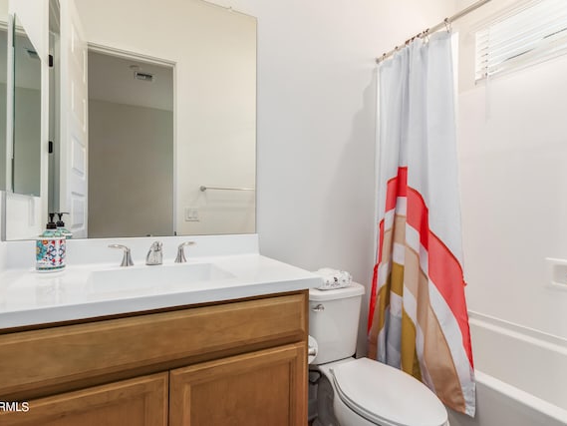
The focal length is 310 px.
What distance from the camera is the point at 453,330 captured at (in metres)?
1.32

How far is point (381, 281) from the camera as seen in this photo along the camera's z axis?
5.35 ft

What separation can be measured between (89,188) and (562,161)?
219cm

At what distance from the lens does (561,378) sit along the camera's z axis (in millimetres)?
1470

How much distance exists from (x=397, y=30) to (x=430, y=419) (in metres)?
2.06

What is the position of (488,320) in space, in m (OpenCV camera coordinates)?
(1.19, 0.62, 1.80)

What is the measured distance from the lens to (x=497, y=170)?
5.97ft

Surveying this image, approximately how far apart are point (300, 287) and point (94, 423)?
0.60 m

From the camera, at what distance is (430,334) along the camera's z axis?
1.38 metres

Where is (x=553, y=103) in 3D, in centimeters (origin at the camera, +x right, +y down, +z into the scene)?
(138, -56, 160)

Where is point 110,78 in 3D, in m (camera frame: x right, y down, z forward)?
(-0.70, -0.54, 1.23)

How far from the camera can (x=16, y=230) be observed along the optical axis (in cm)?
104

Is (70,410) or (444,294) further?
(444,294)

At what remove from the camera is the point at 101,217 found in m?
1.21

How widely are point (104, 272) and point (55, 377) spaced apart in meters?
0.45

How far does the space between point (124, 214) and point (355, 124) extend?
52.1 inches

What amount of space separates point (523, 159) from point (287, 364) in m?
1.69

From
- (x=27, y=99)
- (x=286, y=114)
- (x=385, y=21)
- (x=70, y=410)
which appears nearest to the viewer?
(x=70, y=410)

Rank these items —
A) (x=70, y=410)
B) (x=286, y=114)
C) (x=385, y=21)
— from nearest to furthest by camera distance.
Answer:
(x=70, y=410)
(x=286, y=114)
(x=385, y=21)

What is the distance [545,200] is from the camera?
1.61m

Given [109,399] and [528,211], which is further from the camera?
[528,211]

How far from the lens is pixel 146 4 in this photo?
1.28 metres

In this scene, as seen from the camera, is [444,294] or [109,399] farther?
[444,294]
